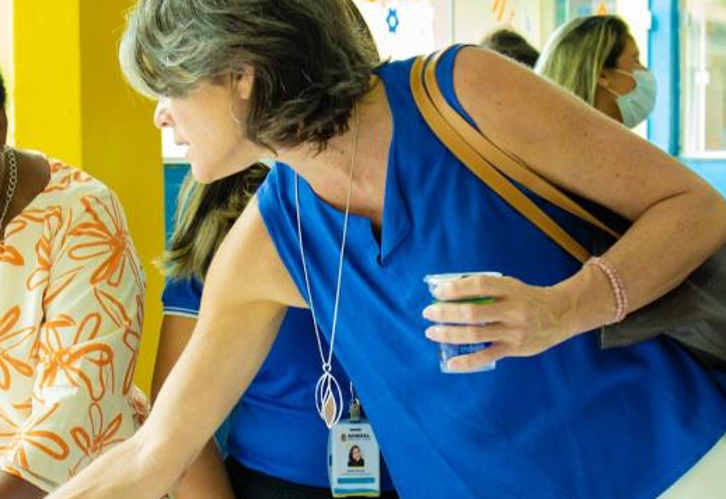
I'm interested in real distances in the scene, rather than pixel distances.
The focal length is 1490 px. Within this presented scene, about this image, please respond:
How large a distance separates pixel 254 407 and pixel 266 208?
0.47 meters

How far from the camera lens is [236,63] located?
5.22 ft

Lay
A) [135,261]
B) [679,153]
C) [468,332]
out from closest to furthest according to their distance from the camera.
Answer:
1. [468,332]
2. [135,261]
3. [679,153]

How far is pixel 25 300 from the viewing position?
1943mm

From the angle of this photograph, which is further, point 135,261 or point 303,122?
point 135,261

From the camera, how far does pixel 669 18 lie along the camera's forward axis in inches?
318

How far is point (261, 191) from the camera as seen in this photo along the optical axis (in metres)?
1.79

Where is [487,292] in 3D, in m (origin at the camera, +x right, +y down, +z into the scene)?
(0.12, 0.04, 1.40)

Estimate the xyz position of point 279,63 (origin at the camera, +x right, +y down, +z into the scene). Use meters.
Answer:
(-0.09, -0.20, 1.59)

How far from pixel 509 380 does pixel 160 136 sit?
2.01 metres

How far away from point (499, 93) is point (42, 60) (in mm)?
1883

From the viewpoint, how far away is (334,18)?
5.41 ft

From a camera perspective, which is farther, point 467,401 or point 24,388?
point 24,388

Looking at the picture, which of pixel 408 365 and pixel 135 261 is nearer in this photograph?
pixel 408 365

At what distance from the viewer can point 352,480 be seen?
6.14ft

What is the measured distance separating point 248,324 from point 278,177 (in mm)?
181

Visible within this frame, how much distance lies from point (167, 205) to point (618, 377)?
284cm

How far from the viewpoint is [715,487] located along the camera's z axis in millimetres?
1612

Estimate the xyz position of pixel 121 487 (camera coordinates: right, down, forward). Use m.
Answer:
(-0.29, 0.29, 1.78)

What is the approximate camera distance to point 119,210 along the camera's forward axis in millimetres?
2060

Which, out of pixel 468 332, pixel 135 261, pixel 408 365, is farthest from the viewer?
pixel 135 261

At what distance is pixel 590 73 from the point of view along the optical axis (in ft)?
11.6

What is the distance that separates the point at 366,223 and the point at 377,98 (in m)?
0.14
